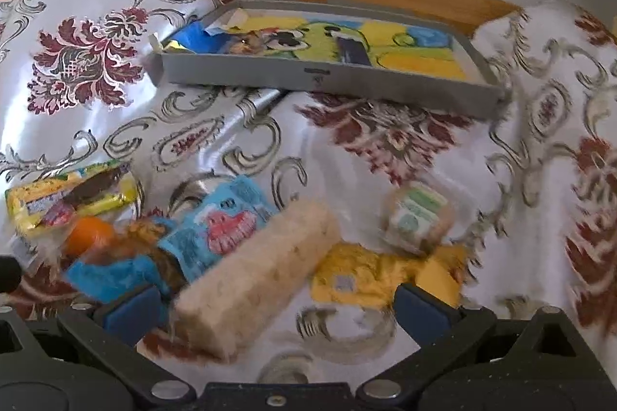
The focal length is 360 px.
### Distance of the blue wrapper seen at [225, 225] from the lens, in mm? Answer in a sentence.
The blue wrapper seen at [225, 225] has a depth from the camera of 244 millimeters.

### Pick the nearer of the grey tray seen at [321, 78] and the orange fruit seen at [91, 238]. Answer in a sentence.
The nearer to the camera, of the grey tray seen at [321, 78] and the orange fruit seen at [91, 238], is the orange fruit.

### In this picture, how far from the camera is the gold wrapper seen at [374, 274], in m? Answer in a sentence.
The gold wrapper seen at [374, 274] sits 0.223 meters from the camera.

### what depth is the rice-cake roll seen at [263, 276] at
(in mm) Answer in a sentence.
The camera sees the rice-cake roll seen at [263, 276] at a depth of 188 millimeters.

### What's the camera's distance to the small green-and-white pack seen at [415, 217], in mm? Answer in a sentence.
The small green-and-white pack seen at [415, 217] appears at a camera distance of 234 millimeters.

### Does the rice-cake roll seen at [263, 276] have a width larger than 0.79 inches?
Yes

